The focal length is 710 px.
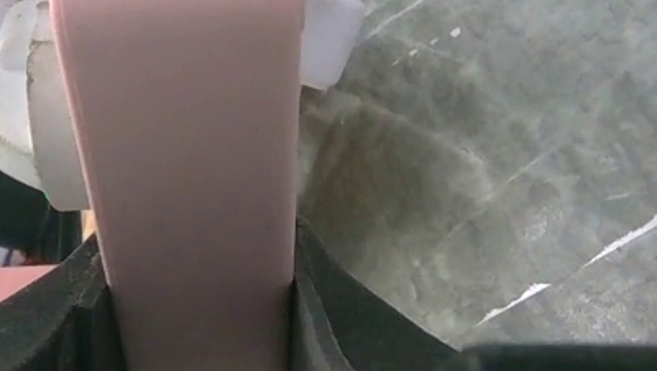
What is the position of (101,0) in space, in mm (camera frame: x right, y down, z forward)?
(-24, -19, 71)

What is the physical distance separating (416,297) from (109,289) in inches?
6.31

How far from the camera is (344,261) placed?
0.28 m

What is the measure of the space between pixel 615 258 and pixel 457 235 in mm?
54

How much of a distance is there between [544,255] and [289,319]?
12.7 cm

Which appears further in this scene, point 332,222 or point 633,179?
point 332,222

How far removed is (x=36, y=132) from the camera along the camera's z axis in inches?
4.29

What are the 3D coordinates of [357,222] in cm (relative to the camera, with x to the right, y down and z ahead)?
(1.0, 1.4, 28.1)

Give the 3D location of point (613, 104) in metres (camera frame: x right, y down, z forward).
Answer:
(0.080, -0.024, 0.212)

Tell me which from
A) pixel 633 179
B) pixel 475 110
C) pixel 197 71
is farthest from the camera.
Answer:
pixel 475 110

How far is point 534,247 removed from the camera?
0.723 feet

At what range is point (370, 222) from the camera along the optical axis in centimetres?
27.6

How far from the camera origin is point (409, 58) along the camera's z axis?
0.28m

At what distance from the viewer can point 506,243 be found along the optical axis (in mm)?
228

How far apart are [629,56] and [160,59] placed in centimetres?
17.2

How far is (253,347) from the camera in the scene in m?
0.11

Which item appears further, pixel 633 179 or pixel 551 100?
pixel 551 100

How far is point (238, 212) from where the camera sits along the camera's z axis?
9.2 centimetres

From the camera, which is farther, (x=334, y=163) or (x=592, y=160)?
(x=334, y=163)

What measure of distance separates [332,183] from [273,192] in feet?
0.69

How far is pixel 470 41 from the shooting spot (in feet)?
0.85

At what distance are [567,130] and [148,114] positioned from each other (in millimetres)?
168

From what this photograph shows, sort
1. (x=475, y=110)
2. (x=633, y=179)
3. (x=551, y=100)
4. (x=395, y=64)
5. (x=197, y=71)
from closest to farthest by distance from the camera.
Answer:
1. (x=197, y=71)
2. (x=633, y=179)
3. (x=551, y=100)
4. (x=475, y=110)
5. (x=395, y=64)
